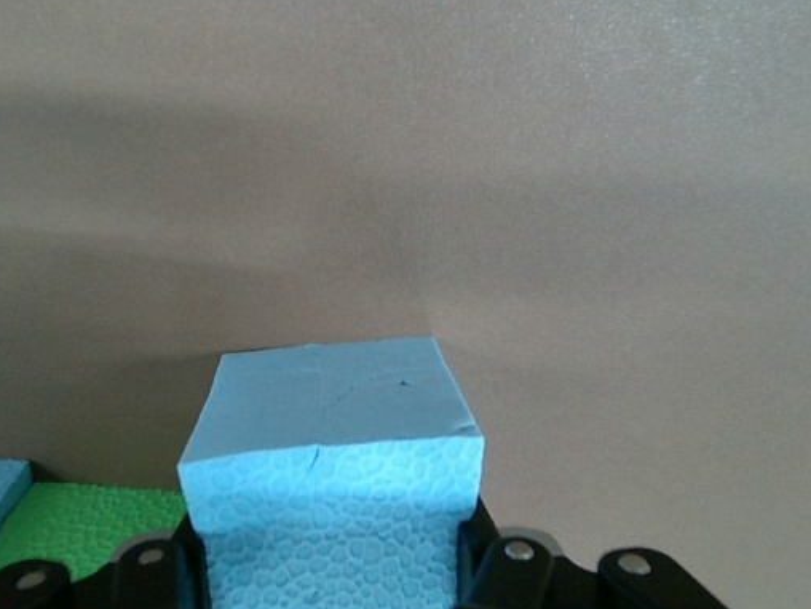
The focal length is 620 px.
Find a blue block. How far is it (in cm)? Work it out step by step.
Pixel: (331, 464)
Edge pixels: (184, 493), (478, 493)
Apparent size = 478 - 184 = 294 px
Physical size ≈ 5.7 cm
Distance = focal length × physical size / apparent size = 620 × 5.7 / 294 = 12.0 cm
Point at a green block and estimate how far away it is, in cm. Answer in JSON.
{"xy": [75, 525], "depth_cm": 16.7}
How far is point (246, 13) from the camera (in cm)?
14.9
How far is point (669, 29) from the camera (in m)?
0.156
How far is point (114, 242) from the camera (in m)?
0.163
